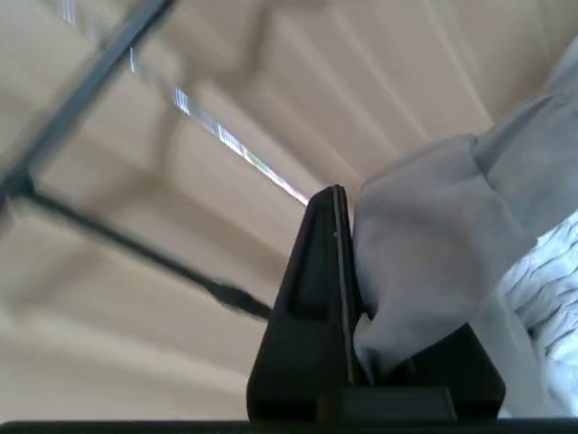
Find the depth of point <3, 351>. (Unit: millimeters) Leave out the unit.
692
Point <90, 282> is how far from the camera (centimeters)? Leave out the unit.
68.7
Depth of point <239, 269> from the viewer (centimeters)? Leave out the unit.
79.3
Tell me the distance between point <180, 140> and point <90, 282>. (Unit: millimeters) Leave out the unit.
289
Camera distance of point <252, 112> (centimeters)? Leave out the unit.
62.1
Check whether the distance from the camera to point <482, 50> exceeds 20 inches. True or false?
True.
